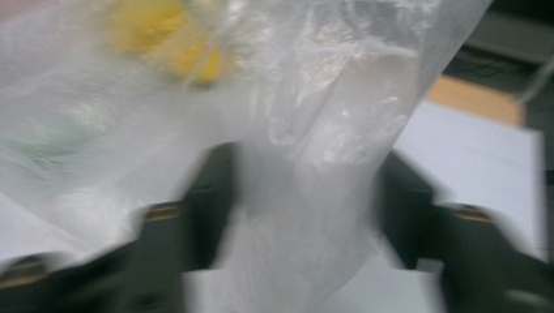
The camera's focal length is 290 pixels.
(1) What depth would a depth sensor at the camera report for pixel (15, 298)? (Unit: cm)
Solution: ~5 cm
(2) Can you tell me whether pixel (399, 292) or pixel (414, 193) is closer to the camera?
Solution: pixel (414, 193)
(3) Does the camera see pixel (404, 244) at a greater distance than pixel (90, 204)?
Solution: no
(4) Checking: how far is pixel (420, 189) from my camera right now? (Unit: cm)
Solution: ~7 cm
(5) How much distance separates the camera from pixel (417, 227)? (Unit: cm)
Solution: ~8 cm
